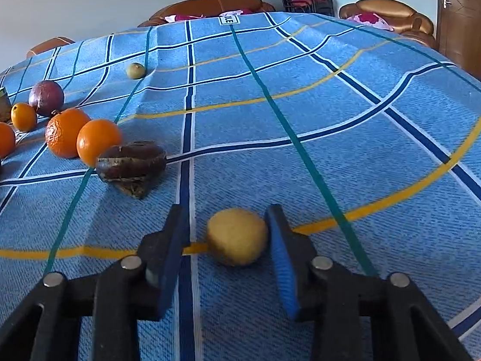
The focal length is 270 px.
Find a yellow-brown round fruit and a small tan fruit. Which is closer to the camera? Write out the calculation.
Yellow-brown round fruit: pixel (236, 233), depth ≈ 10.1 cm
Small tan fruit: pixel (135, 71), depth ≈ 38.0 cm
Depths: 10.1 < 38.0
Closer to the camera: yellow-brown round fruit
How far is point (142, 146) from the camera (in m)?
0.15
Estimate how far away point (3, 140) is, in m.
0.22
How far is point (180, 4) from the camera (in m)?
2.72
